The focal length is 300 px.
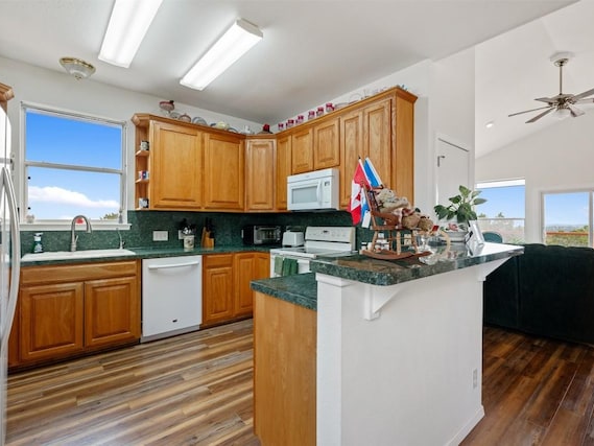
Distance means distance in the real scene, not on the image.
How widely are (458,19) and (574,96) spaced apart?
2.75 metres

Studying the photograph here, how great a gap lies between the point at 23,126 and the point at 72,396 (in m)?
2.48

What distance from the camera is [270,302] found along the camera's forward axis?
1419 millimetres

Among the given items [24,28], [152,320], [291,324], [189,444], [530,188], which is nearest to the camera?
[291,324]

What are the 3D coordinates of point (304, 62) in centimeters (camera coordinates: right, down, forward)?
(7, -150, 277)

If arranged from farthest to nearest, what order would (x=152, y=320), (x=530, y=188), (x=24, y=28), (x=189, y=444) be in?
(x=530, y=188)
(x=152, y=320)
(x=24, y=28)
(x=189, y=444)

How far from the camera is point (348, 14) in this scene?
6.88 feet

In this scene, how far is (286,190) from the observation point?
149 inches

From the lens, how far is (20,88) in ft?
9.45

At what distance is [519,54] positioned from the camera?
3.51 meters

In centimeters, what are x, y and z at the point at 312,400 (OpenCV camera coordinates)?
(6, 71, 119)

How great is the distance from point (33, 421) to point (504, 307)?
13.7 feet

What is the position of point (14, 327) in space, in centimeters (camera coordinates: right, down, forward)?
(-218, 81, 239)

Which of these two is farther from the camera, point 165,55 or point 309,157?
point 309,157

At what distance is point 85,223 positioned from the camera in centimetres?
318

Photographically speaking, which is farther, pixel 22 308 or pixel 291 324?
pixel 22 308

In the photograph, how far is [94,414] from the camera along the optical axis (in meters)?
1.92

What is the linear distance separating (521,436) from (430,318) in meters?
1.04

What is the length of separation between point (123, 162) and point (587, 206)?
8549mm

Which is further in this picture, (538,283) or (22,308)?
(538,283)

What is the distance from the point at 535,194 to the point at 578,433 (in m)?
6.55

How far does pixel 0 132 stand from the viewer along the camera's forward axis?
1.31 m

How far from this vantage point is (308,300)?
120 centimetres
